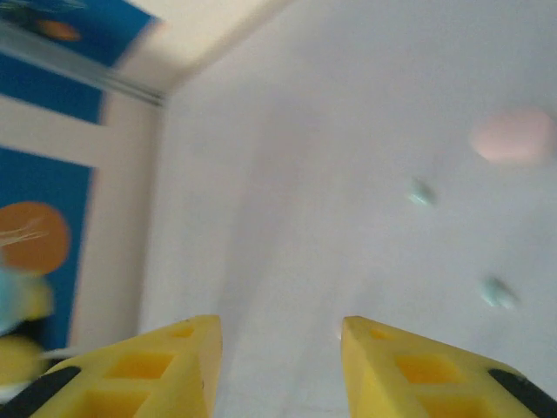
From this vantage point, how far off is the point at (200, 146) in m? 0.718 meters
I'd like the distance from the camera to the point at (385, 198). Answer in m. 0.385 meters
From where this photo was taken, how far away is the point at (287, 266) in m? 0.478 meters
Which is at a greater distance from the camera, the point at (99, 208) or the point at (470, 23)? the point at (99, 208)
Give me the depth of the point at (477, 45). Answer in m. 0.340 meters
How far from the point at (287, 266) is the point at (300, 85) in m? 0.273 meters
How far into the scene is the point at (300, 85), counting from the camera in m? 0.522 meters
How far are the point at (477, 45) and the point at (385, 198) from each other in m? 0.178 meters
